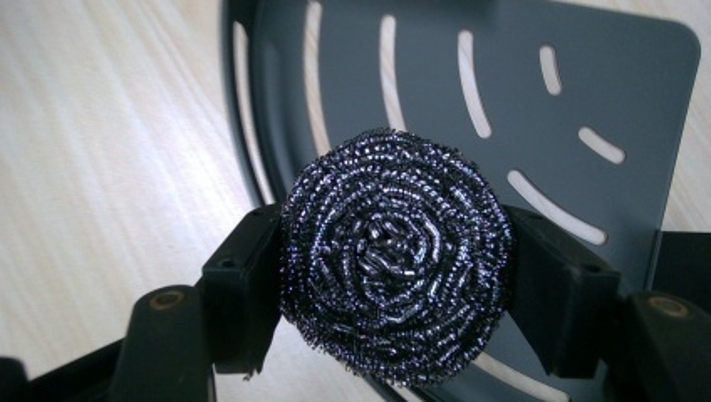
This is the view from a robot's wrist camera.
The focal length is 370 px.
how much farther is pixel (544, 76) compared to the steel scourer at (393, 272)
4.6 inches

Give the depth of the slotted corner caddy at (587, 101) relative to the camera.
7.1 inches

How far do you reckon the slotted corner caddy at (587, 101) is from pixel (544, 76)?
1.0 inches

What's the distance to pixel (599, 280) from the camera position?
2.5 inches

